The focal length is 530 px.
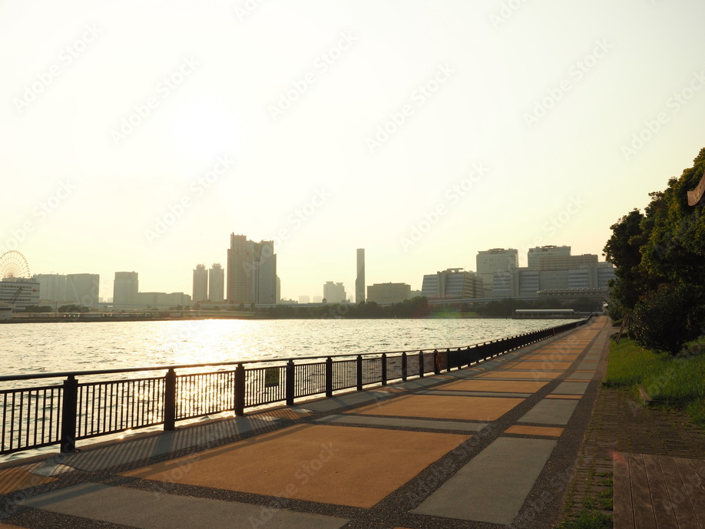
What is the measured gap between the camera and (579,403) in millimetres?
13585

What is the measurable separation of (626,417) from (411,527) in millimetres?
7941

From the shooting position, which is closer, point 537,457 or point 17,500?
point 17,500

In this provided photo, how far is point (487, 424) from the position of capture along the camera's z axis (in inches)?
423

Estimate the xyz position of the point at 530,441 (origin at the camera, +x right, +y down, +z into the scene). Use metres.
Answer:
(3.07, 3.05, 9.22)

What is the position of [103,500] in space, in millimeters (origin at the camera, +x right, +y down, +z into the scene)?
(-2827, 2675, 6101)

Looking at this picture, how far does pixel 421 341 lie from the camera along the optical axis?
79409 millimetres

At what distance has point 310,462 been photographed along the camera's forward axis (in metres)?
7.77

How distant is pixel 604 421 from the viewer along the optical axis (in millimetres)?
10940

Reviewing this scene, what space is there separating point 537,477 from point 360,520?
276 centimetres

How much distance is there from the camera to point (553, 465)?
24.8 ft

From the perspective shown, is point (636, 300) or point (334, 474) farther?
point (636, 300)

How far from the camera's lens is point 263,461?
7.80m

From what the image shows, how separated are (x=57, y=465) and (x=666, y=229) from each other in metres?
20.5

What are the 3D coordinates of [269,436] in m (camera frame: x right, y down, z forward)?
(-1.49, 3.10, 9.65)

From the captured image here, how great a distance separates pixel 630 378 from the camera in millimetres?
16957

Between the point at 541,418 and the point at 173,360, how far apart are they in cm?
5131

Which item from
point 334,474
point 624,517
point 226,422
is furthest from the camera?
point 226,422

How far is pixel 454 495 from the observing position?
20.6 feet

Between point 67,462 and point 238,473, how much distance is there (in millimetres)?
2640

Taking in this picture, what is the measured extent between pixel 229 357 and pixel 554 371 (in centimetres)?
4717

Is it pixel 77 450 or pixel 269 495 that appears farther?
pixel 77 450

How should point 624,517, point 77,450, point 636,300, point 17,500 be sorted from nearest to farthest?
point 624,517 → point 17,500 → point 77,450 → point 636,300
